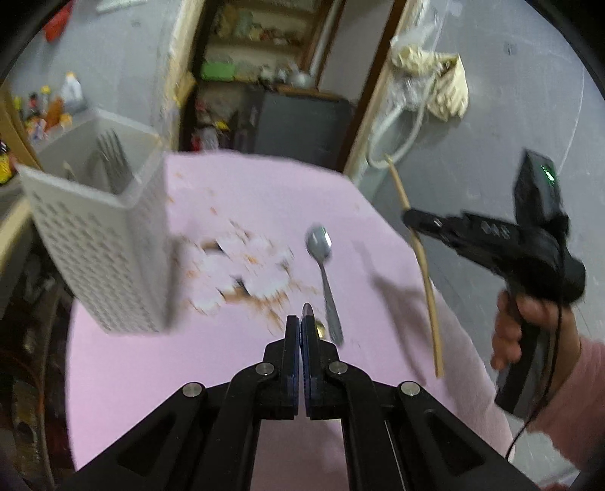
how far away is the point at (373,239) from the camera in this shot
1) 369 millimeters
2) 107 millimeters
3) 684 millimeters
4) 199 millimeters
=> 1)
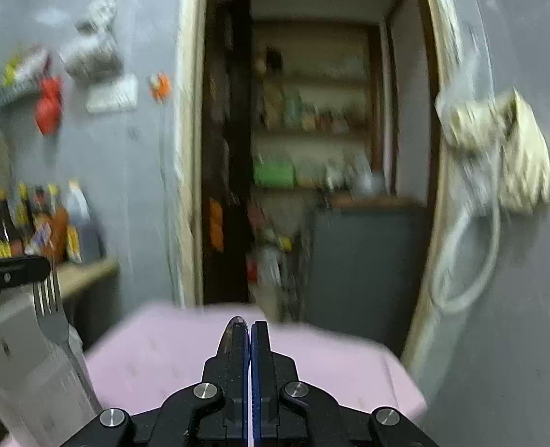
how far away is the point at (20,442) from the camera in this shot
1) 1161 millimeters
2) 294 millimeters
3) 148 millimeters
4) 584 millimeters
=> 3)
